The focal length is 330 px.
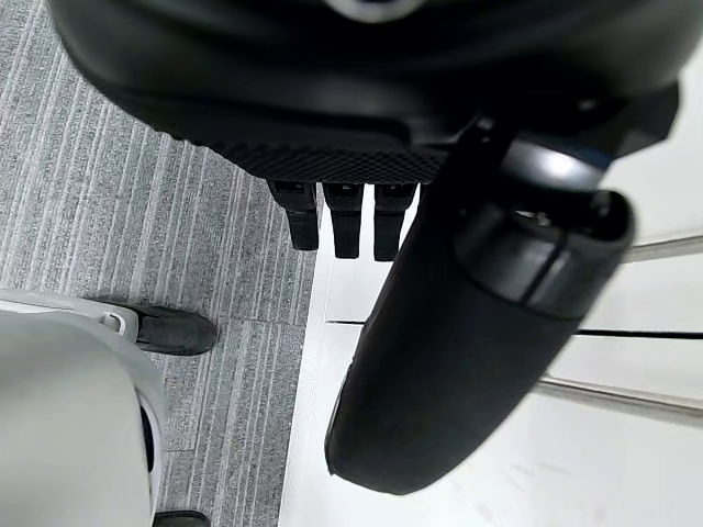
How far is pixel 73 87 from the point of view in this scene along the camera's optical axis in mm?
483

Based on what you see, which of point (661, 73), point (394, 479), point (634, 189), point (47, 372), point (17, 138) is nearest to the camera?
point (661, 73)

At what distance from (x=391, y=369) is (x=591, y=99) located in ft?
0.166

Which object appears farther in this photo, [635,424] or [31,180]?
[31,180]

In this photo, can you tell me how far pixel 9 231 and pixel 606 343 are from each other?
680mm

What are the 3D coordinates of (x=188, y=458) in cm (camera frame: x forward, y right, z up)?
(50.8, -27.8, -27.8)

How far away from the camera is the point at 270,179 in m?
0.085

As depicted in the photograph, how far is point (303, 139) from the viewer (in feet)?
0.189

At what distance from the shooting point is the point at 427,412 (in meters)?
0.059

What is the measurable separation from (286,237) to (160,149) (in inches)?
9.29

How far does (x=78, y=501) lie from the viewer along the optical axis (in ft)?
0.387

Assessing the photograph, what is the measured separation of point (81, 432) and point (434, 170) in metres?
0.162

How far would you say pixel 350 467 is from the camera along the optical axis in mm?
73

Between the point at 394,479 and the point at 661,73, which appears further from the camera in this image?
the point at 394,479

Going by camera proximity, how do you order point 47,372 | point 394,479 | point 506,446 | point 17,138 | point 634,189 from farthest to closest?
point 17,138 > point 506,446 > point 634,189 > point 47,372 > point 394,479

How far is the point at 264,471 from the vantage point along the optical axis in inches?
21.90

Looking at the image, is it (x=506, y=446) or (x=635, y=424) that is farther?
(x=506, y=446)

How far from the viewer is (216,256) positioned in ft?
1.806

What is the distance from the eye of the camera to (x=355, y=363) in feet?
0.210

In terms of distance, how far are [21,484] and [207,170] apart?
0.539 metres

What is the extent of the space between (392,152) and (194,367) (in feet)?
1.851

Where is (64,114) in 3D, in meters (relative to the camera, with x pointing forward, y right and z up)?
(0.476, -0.447, 0.241)

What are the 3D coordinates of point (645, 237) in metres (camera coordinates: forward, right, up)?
(0.150, 0.126, 0.019)
